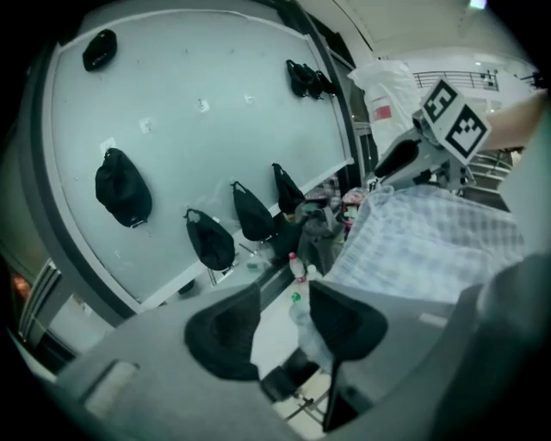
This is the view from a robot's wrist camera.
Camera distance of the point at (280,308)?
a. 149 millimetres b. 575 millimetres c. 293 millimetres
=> b
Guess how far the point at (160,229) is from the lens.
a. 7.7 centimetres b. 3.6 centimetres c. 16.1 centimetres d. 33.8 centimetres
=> d
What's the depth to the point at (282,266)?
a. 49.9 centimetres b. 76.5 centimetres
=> b
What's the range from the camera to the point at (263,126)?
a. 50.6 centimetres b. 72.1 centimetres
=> a
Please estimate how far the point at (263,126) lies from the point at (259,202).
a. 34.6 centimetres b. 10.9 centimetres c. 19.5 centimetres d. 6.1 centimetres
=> a
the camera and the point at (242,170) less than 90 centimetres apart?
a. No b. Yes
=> b
